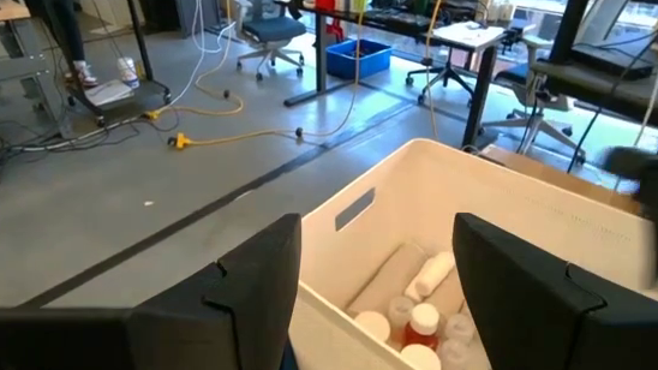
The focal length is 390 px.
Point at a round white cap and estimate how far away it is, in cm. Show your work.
Pixel: (424, 316)
Opposite edges: (422, 334), (426, 305)
Size in pixels = √((426 - 422)² + (334 - 305)²) = 29 px
Physical size ≈ 3.3 cm
Depth = focal length × physical size / size in pixels = 390 × 3.3 / 29 = 44.4 cm
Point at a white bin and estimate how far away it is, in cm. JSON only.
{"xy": [432, 181], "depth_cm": 56.1}
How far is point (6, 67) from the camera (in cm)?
219.9
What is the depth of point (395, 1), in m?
2.417
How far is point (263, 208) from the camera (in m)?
2.042
